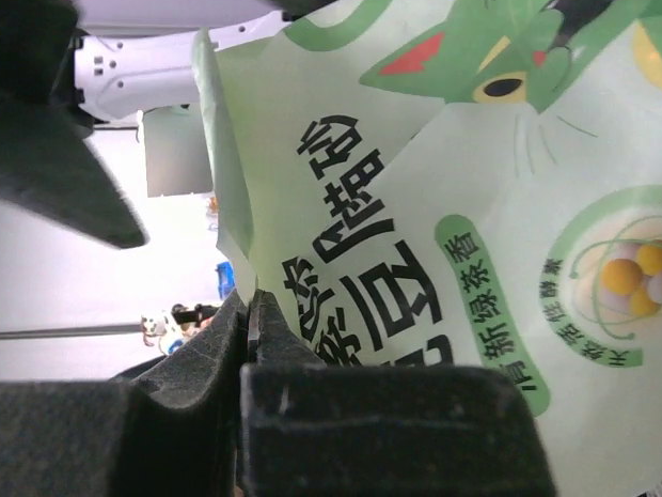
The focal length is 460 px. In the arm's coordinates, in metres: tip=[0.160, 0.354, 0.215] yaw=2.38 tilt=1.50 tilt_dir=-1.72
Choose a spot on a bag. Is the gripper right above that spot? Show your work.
Bag: pixel (456, 133)
Going straight down, the gripper lands at: (313, 296)
Offset right in the image ≈ 0.014 m
Offset up in the image ≈ 0.052 m
Image right, in the arm's axes = (cos(yaw), sin(yaw)) = (cos(2.38), sin(2.38)) = (-0.724, 0.690)
Image up, in the arm's axes = (-sin(yaw), cos(yaw)) = (-0.690, -0.724)
Move = offset right * image right + offset up * image up = 0.014 * (-0.724, 0.690) + 0.052 * (-0.690, -0.724) = (-0.046, -0.028) m
Target = tip + move = (0.160, 0.354) + (-0.046, -0.028) = (0.114, 0.326) m
Length of the move = sqrt((-0.046)^2 + (-0.028)^2) = 0.054 m
Lined up (within 0.02 m)? 0.054 >= 0.02, so no
